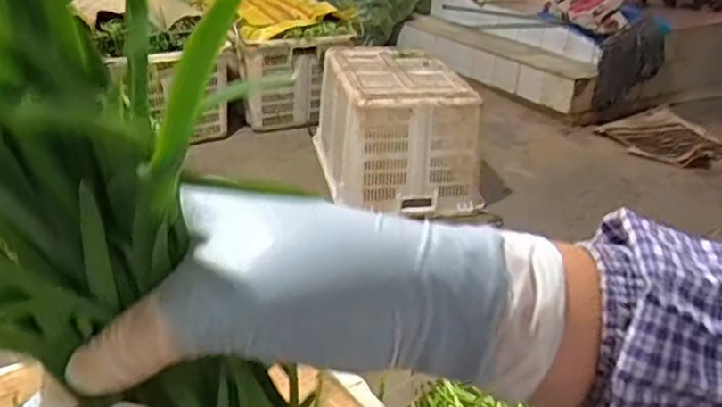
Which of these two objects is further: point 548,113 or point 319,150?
point 548,113

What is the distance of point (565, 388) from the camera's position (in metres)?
0.237

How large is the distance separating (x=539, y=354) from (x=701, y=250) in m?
0.084

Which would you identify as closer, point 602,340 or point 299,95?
point 602,340

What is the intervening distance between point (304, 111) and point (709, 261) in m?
2.096

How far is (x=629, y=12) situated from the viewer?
2.305m

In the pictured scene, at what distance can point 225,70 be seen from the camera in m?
2.152

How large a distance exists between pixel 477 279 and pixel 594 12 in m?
2.439

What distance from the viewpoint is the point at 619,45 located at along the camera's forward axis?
7.625ft

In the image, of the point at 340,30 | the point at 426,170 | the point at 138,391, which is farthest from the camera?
the point at 340,30

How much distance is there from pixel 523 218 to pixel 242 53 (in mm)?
1071

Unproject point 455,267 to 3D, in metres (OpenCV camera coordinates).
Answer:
(0.031, 0.021, 0.212)

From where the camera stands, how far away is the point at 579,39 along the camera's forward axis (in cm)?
242.9

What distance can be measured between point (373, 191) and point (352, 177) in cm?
7.2

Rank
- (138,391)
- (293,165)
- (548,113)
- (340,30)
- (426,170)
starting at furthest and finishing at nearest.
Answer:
(548,113) → (340,30) → (293,165) → (426,170) → (138,391)

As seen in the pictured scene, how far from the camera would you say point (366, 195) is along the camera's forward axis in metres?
1.748

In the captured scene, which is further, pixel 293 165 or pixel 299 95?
pixel 299 95

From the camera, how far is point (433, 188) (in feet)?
5.815

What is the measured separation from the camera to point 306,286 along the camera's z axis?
19.3 centimetres

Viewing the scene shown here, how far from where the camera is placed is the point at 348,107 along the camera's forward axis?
1.746 metres

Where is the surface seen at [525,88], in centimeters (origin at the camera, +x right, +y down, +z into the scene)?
(68.7, -47.8, 264.3)

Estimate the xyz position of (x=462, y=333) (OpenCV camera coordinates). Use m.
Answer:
(0.034, 0.044, 0.214)

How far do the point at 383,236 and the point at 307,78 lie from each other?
6.788 ft
